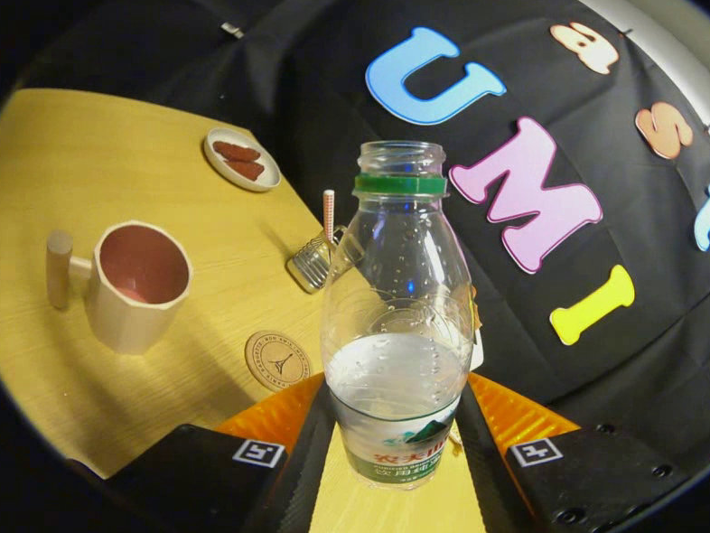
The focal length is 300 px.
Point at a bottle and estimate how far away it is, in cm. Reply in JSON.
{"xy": [397, 292], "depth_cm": 9.3}
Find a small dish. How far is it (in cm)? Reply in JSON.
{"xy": [220, 134], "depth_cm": 55.3}
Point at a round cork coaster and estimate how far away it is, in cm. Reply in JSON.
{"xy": [276, 358], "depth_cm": 26.9}
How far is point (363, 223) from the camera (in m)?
0.097
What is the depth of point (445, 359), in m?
0.098
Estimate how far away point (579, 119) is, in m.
0.581
